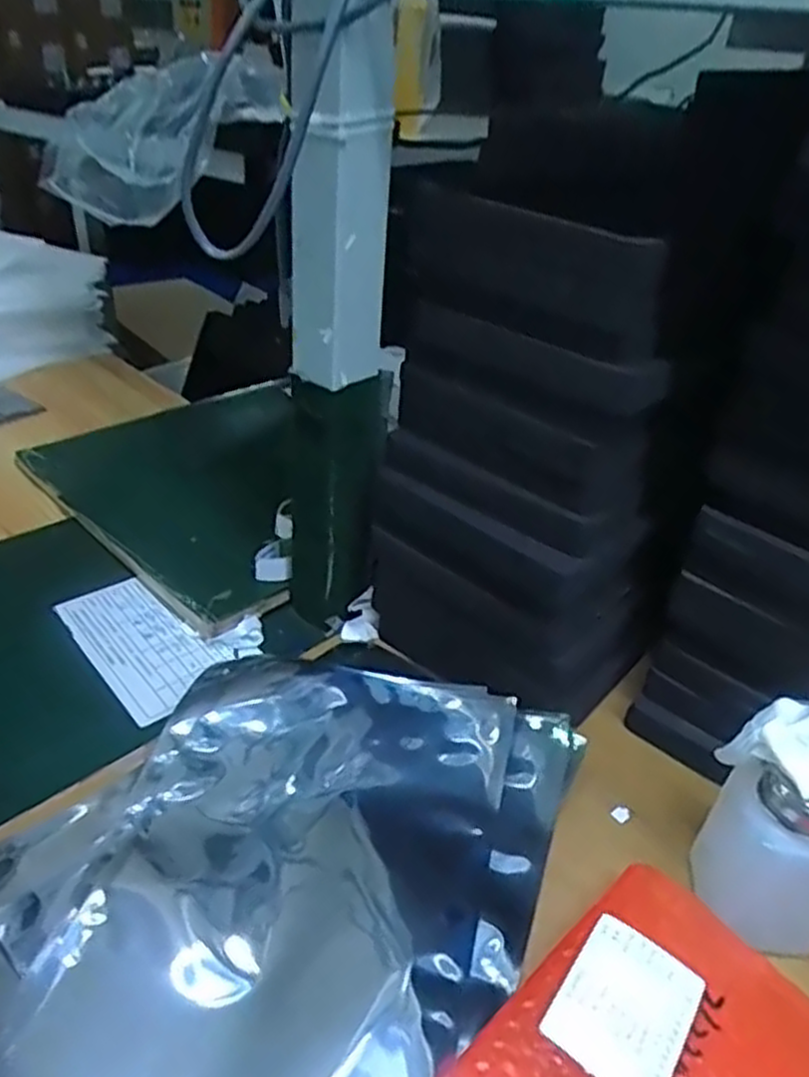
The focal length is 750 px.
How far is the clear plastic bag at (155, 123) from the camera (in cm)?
67.0
